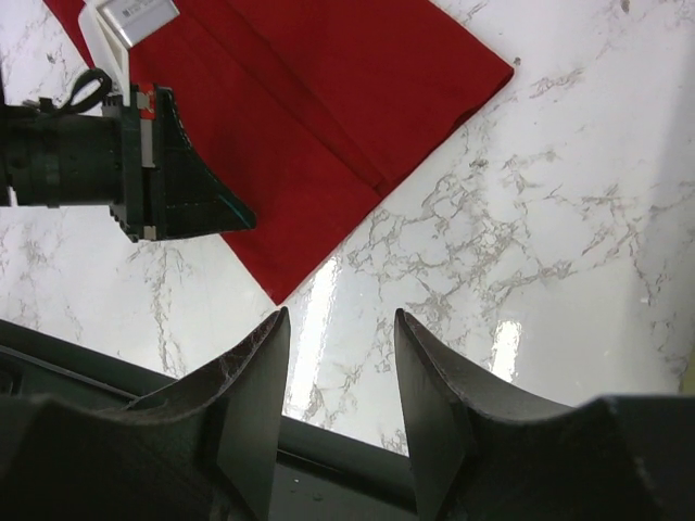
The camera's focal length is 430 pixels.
1. Where is the red cloth at (315, 102) left-right relative to the gripper fingers, and how far?
A) left 0.9 inches
B) right 0.9 inches
A) left 0.9 inches
2. Tell me the along-axis distance from the gripper's tips to the red cloth at (315, 102).
A) 4.0 inches
B) 10.0 inches
C) 6.3 inches
B) 10.0 inches
3. Are my fingertips within 10 inches of the marble at (536, 241)?
A) No
B) Yes
B) Yes
